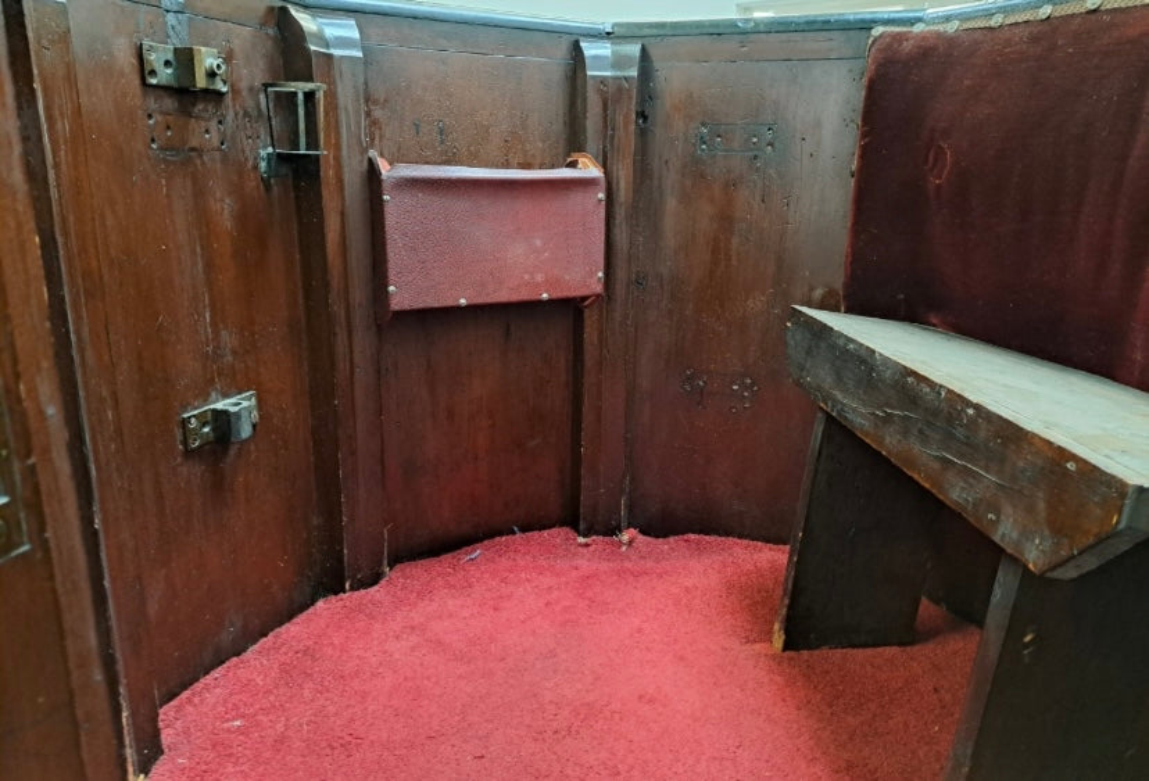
what depth is the red upholstered book rest at
Tell me briefly.
Answer: Somewhere near 7.1 feet.
Which has the larger depth value, the vertical wooden post at pixel column 614, row 311 or the bench leg at pixel column 855, row 550? Tell me briefly.
Answer: The vertical wooden post, by depth.
Is it the case that the point at column 267, row 445 is closer to the camera than the metal latch at pixel column 183, row 67? Write 1 for yes and 0 for no.
Answer: 0
Tell me the distance from the viewpoint to the point at column 17, row 530. Tell me briefly.
Answer: It's about 4.2 feet away.
Of the point at column 697, row 651 and the point at column 17, row 239, which sits deeper in the scene? Tell me briefly.
Answer: It would be the point at column 697, row 651.
How far are the vertical wooden post at pixel column 614, row 311 and the metal latch at pixel column 183, row 67 from each other? Tell me briefly.
Answer: Looks like 3.3 feet.
